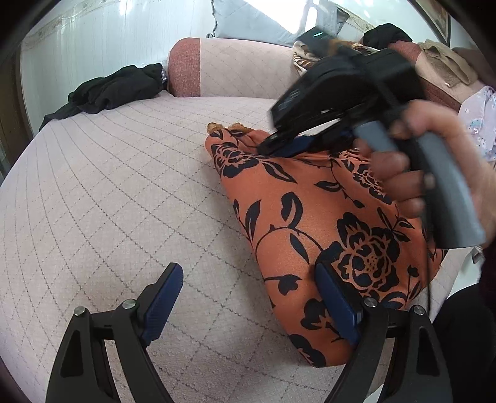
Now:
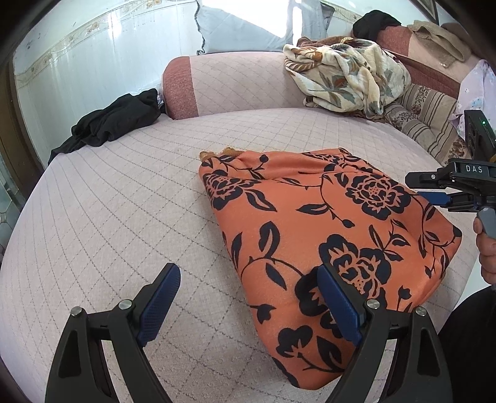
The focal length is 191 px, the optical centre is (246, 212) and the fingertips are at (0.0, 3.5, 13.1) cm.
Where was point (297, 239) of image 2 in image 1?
[317, 213]
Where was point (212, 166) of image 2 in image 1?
[222, 138]
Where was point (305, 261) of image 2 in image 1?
[325, 236]
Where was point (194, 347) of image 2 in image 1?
[196, 326]
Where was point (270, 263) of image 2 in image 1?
[294, 234]
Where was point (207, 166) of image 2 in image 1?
[216, 136]
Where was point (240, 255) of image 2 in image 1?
[258, 223]
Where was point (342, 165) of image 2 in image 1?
[346, 155]
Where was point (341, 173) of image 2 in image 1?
[347, 160]
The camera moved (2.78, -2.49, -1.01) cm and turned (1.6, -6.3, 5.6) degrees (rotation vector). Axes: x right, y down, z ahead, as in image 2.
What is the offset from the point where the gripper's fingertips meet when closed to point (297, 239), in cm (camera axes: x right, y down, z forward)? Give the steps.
Same point in image 1: (317, 213)
Lens distortion: small
Corrected for the turn = (317, 213) rotated by (-1.6, 6.3, -5.6) degrees = (342, 210)
Parallax in x = 342 - 297 = 45 px
Pixels from centre = 342 - 246 = 96 px
Depth = (focal length * move right - pixels from centre * move ahead) / parallax = (191 * 2.78 - 96 * (-1.01)) / 45 = (530.98 - (-96.96)) / 45 = 627.94 / 45 = 14.0 cm
Right of the camera = (x - centre x) * depth / focal length = (297 - 246) * 14.0 / 191 = 3.7 cm
Down from the camera = (y - centre y) * depth / focal length = (239 - 212) * 14.0 / 191 = 2.0 cm
From the fingertips = (right, down, depth) - fingertips = (3.7, 2.0, 14.0) - (0.0, 3.5, 13.1) = (3.7, -1.5, 0.9) cm
Between the fingers? maybe
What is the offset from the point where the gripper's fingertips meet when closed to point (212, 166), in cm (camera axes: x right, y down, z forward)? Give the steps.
Same point in image 1: (222, 138)
Lens distortion: small
Corrected for the turn = (222, 138) rotated by (-1.6, 6.3, -5.6) degrees = (237, 146)
Parallax in x = 237 - 212 = 25 px
Pixels from centre = 237 - 246 = -9 px
Depth = (focal length * move right - pixels from centre * move ahead) / parallax = (191 * 2.78 - (-9) * (-1.01)) / 25 = (530.98 - 9.09) / 25 = 521.89 / 25 = 20.9 cm
Right of the camera ≈ -3.9 cm
Down from the camera ≈ -5.2 cm
From the fingertips = (right, down, depth) - fingertips = (-3.9, -5.2, 20.9) - (0.0, 3.5, 13.1) = (-3.9, -8.7, 7.8) cm
Between the fingers? no
